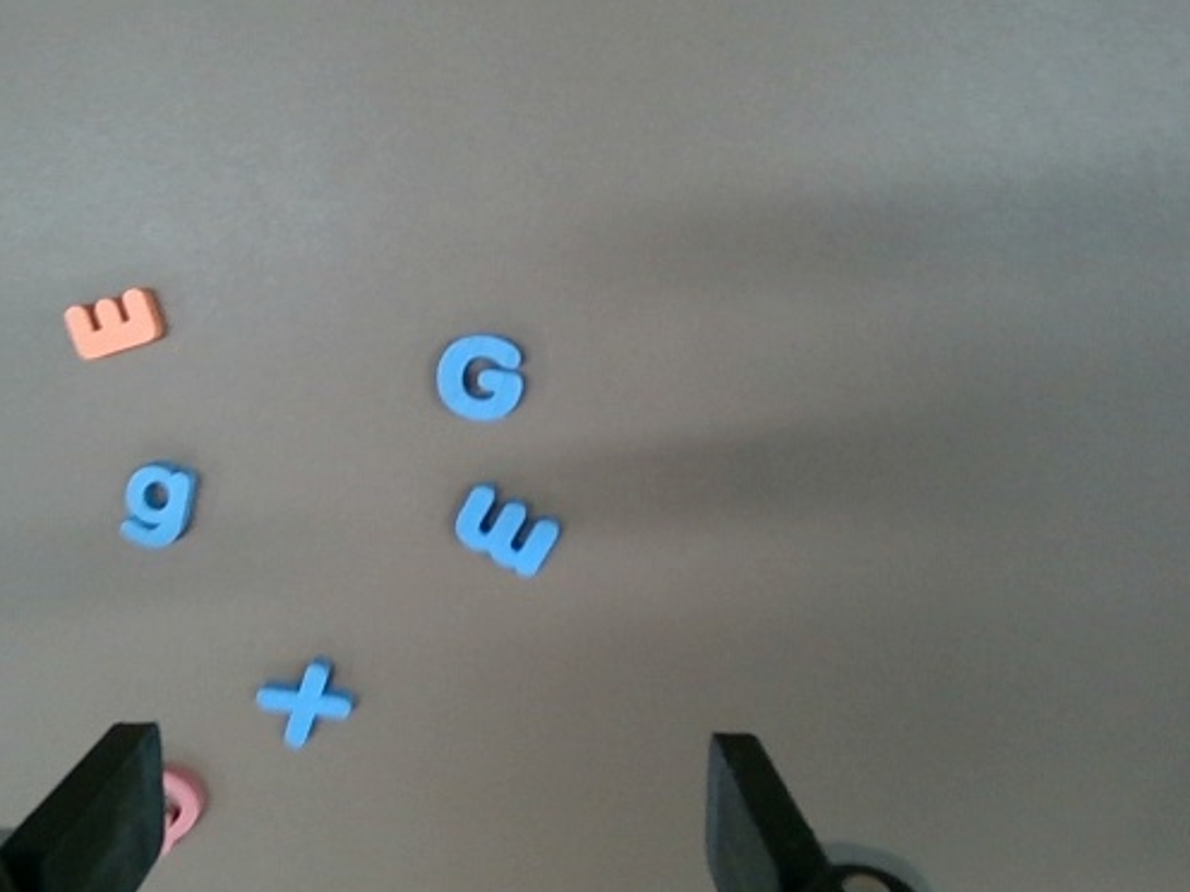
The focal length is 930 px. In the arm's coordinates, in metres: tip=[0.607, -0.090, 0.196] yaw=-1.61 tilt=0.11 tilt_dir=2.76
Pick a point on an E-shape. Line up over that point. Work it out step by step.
E-shape: pixel (512, 531)
Going straight down, the gripper lands at: (485, 493)
Gap right in the image ≈ 0.010 m
Gap up in the image ≈ -0.015 m
Image right, in the arm's axes = (cos(yaw), sin(yaw)) = (cos(-1.61), sin(-1.61)) = (-0.039, -0.999)
Image up, in the arm's axes = (-sin(yaw), cos(yaw)) = (0.999, -0.039)
Move = gap right × image right + gap up × image up = 0.010 × (-0.039, -0.999) + (-0.015) × (0.999, -0.039) = (-0.015, -0.009) m
Target = tip + move = (0.607, -0.090) + (-0.015, -0.009) = (0.592, -0.099) m
Distance to move = √((-0.015)² + (-0.009)²) = 0.017 m
Lined up to begin with (within 0.02 m)? 0.017 < 0.02, so yes
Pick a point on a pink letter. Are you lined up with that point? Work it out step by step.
Pink letter: pixel (183, 806)
Going straight down, the gripper lands at: (485, 493)
Gap right in the image ≈ -0.131 m
Gap up in the image ≈ -0.137 m
Image right, in the arm's axes = (cos(yaw), sin(yaw)) = (cos(-1.61), sin(-1.61)) = (-0.039, -0.999)
Image up, in the arm's axes = (-sin(yaw), cos(yaw)) = (0.999, -0.039)
Move = gap right × image right + gap up × image up = -0.131 × (-0.039, -0.999) + (-0.137) × (0.999, -0.039) = (-0.132, 0.136) m
Target = tip + move = (0.607, -0.090) + (-0.132, 0.136) = (0.475, 0.046) m
Distance to move = √((-0.132)² + 0.136²) = 0.190 m
Lined up (within 0.02 m)? 0.190 ≥ 0.02, so no
